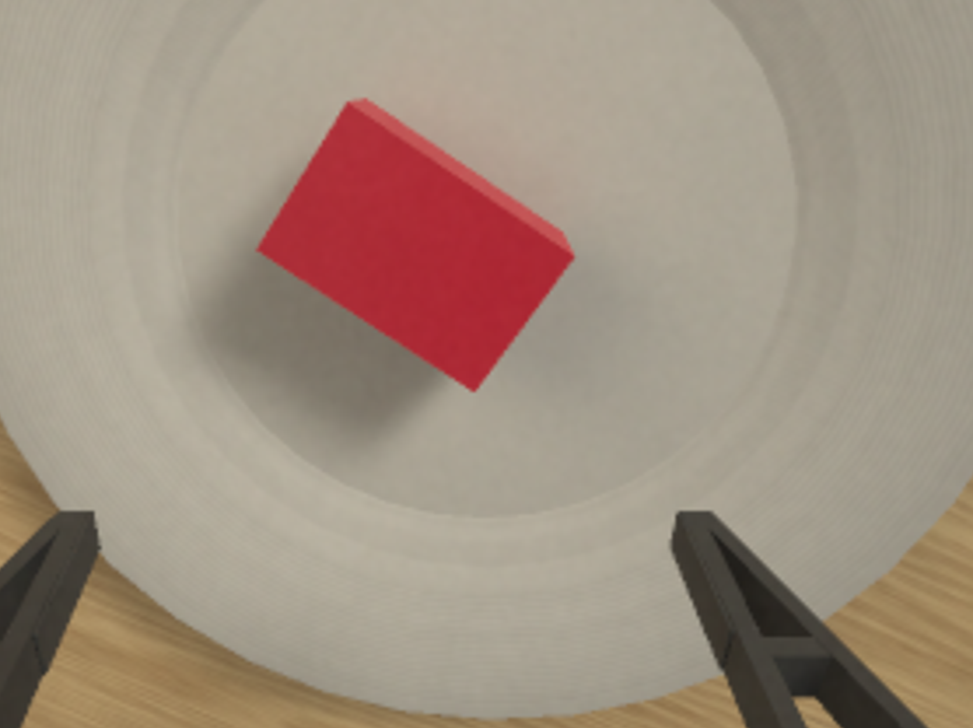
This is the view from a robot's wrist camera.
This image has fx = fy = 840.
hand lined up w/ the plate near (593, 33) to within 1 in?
no
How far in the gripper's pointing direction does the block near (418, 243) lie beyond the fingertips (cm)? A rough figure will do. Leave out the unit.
7
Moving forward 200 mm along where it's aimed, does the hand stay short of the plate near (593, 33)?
no
